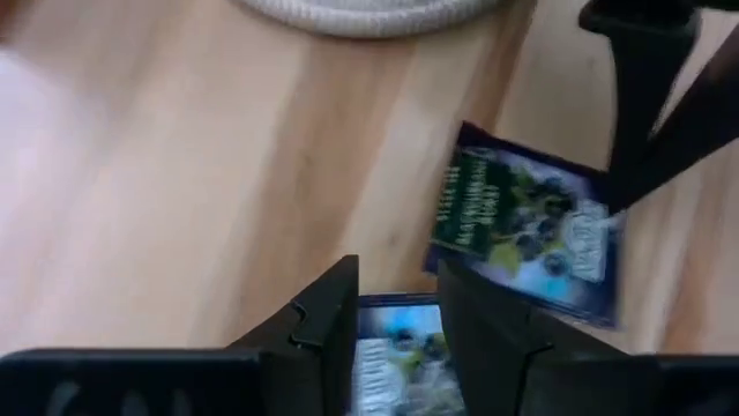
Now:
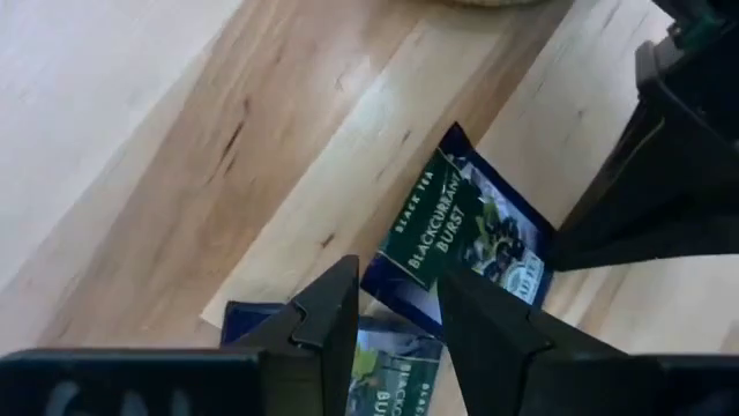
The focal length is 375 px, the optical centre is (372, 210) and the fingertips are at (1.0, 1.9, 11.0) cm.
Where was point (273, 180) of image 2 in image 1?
[339, 207]
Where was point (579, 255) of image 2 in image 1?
[632, 186]
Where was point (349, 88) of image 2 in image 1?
[376, 119]
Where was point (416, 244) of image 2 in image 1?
[459, 225]
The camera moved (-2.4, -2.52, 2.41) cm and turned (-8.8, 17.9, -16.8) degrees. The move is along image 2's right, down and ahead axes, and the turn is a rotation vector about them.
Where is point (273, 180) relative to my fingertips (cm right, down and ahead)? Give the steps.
Match in image 1: (339, 207)
Lens distortion: small
With the camera's turn undone = (339, 207) rotated by (8.8, -17.9, 16.8) degrees = (225, 118)
Disparity in y = 118 - 180 = -62 px
Pixels from centre = 118 - 210 = -92 px
Depth = (focal length * move down - pixels from centre * move ahead) / disparity = (375 * (-2.52) - (-92) * 2.41) / (-62) = (-945 - (-221.72)) / (-62) = -723.28 / (-62) = 11.7 cm
Right of the camera = (x - centre x) * depth / focal length = (273 - 372) * 11.7 / 375 = -3.1 cm
Down from the camera = (y - centre y) * depth / focal length = (180 - 210) * 11.7 / 375 = -0.9 cm
Offset = (right, down, depth) - fingertips = (-3.1, -0.9, 11.7) - (1.0, 1.9, 11.0) = (-4.1, -2.8, 0.7) cm
Between the fingers? no
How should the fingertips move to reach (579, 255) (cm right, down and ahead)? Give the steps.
Match in image 1: (632, 186)
Lens distortion: small
With the camera's turn undone = (632, 186) rotated by (8.8, -17.9, 16.8) degrees = (492, 186)
Disparity in x = 492 - 579 = -87 px
Pixels from centre = 492 - 372 = 120 px
Depth = (focal length * move right - pixels from centre * move ahead) / disparity = (375 * (-2.4) - 120 * 2.41) / (-87) = (-900 - 289.2) / (-87) = -1189.2 / (-87) = 13.7 cm
Right of the camera = (x - centre x) * depth / focal length = (579 - 372) * 13.7 / 375 = 7.6 cm
Down from the camera = (y - centre y) * depth / focal length = (255 - 210) * 13.7 / 375 = 1.6 cm
Offset = (right, down, depth) - fingertips = (7.6, 1.6, 13.7) - (1.0, 1.9, 11.0) = (6.6, -0.3, 2.7) cm
Between the fingers? no
